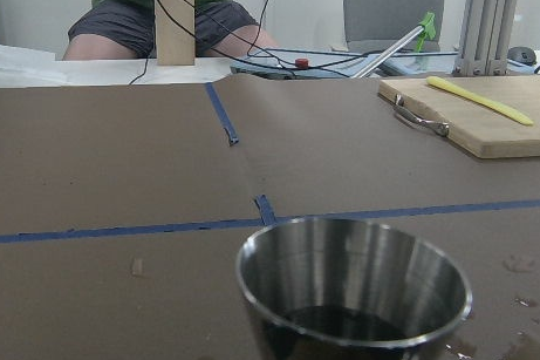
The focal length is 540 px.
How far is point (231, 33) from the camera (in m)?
1.567
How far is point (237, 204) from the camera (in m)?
0.403
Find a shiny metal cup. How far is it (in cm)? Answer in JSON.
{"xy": [353, 301], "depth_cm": 18.0}
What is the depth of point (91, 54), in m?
1.453
